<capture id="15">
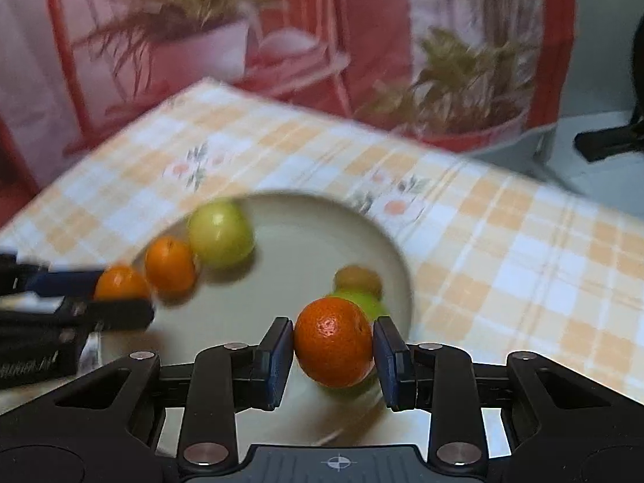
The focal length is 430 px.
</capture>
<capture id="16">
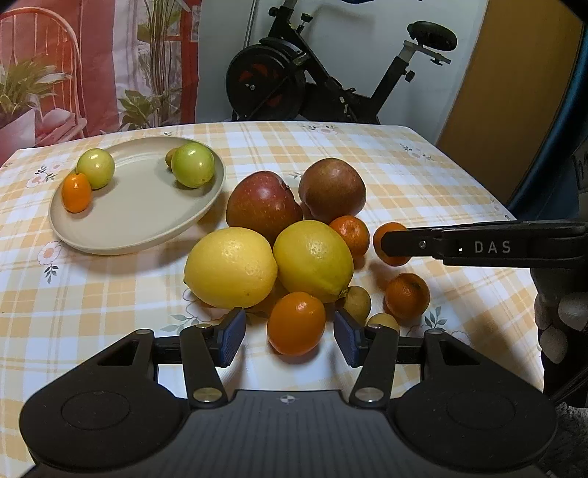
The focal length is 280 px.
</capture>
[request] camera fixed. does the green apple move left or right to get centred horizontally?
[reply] Right
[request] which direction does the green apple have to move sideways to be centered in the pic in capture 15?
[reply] Right
